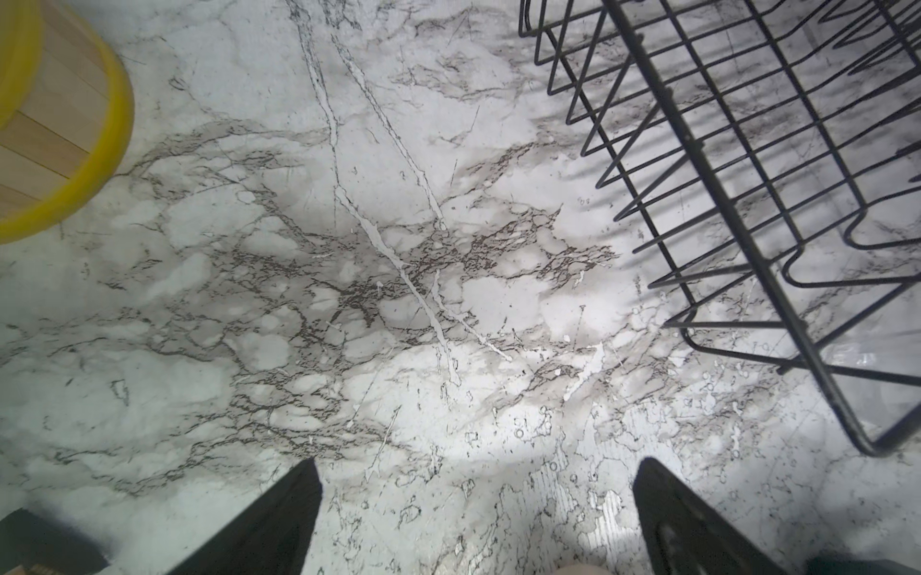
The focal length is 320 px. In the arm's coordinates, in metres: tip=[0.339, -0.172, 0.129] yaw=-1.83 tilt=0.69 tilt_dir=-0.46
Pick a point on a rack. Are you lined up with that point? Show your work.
Rack: at (749, 109)
Spot straight below the gripper: (442, 414)
Gap right in the image ≈ 0.266 m
Gap up in the image ≈ 0.235 m
Image right, in the arm's axes = (cos(yaw), sin(yaw)) = (cos(-1.83), sin(-1.83)) = (-0.256, -0.967)
Image up, in the arm's axes = (-sin(yaw), cos(yaw)) = (0.967, -0.256)
Move = gap right · image right + gap up · image up = 0.266 · (-0.256, -0.967) + 0.235 · (0.967, -0.256) = (0.159, -0.317) m
Target = tip + move = (0.339, -0.172) + (0.159, -0.317) = (0.498, -0.489) m
Distance to move = √(0.159² + (-0.317)²) = 0.355 m
Lined up (within 0.02 m)? 0.355 ≥ 0.02, so no
